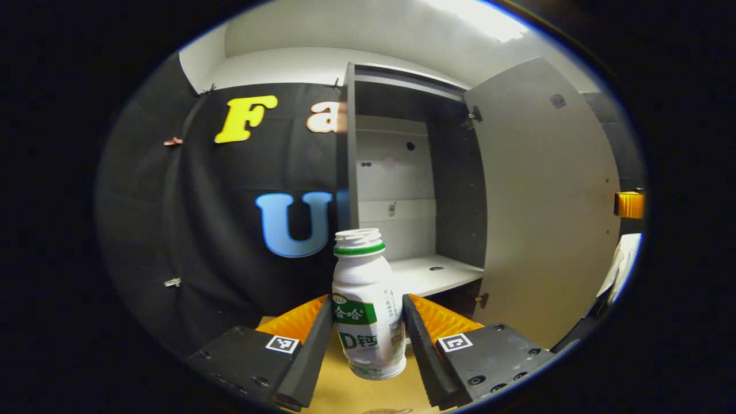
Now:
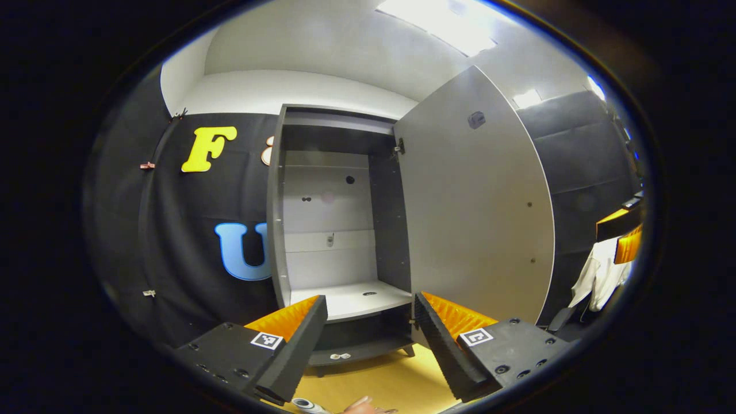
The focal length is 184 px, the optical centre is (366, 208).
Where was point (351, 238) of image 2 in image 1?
[412, 208]
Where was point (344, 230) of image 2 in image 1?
[405, 199]
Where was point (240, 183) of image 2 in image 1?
[284, 150]
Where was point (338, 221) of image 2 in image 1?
[399, 188]
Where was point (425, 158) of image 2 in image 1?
[506, 128]
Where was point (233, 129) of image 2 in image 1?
[273, 97]
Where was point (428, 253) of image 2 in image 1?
[508, 225]
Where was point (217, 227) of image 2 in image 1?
[259, 199]
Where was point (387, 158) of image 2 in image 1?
[457, 125]
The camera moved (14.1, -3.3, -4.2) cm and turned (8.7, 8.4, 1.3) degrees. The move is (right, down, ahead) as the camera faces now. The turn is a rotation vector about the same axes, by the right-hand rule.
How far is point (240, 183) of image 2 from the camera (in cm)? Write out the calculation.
Match in image 1: (284, 150)
Lens distortion: too large to triangulate
Estimated depth ≈ 73.6 cm
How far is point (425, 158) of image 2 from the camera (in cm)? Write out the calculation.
Match in image 1: (506, 128)
Lens distortion: too large to triangulate
Estimated depth ≈ 43.4 cm
